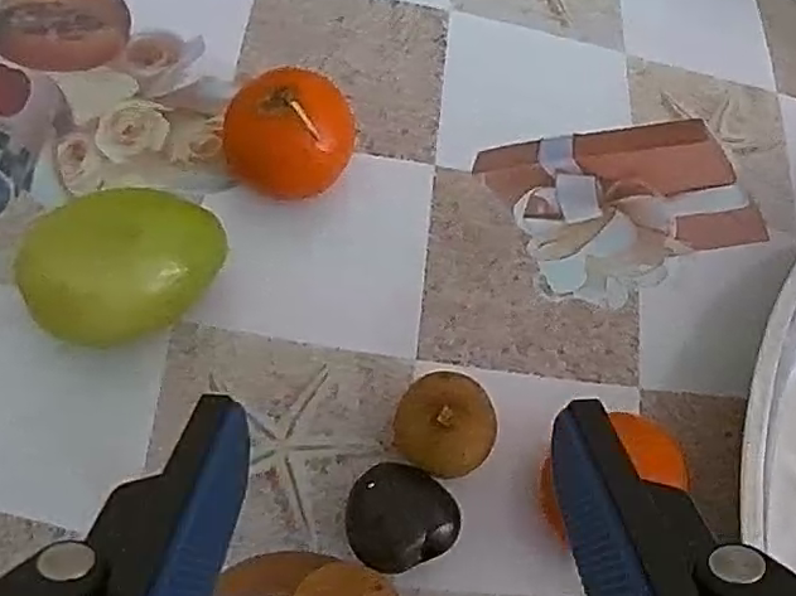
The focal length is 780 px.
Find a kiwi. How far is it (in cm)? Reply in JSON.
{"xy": [444, 424], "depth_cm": 17.9}
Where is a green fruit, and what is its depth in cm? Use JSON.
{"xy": [115, 265], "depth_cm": 17.4}
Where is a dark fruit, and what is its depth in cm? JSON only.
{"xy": [403, 521], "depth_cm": 17.0}
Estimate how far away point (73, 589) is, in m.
0.069
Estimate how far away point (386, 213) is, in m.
0.228
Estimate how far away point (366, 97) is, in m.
0.245
